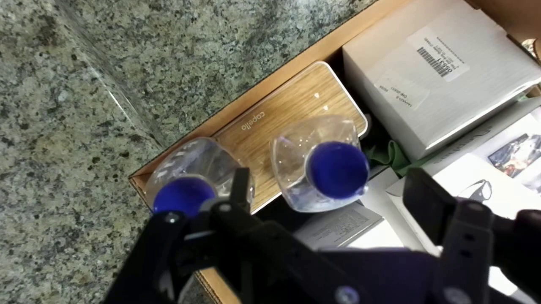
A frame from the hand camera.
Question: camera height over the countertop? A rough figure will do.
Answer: 50 cm.

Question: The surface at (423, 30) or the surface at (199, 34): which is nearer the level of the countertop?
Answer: The surface at (199, 34).

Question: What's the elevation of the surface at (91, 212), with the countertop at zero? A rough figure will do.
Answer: 12 cm.

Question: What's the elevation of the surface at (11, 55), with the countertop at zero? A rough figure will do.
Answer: 12 cm.

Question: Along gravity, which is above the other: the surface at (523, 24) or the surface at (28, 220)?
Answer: The surface at (523, 24).

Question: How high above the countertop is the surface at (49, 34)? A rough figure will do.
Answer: 12 cm.

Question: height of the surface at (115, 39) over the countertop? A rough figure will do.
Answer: 0 cm.

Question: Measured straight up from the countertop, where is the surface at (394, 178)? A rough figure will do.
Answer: 17 cm.

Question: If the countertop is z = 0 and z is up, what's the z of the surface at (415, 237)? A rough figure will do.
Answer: 19 cm.

